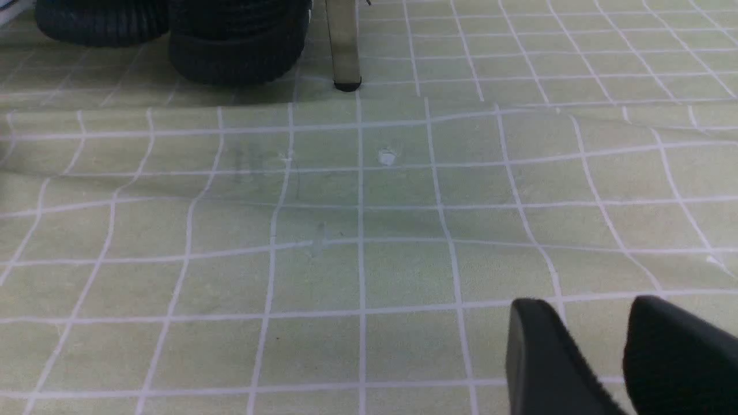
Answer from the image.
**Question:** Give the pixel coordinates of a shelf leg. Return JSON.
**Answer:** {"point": [343, 52]}

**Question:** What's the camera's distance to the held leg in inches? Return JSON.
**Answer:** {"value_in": null}

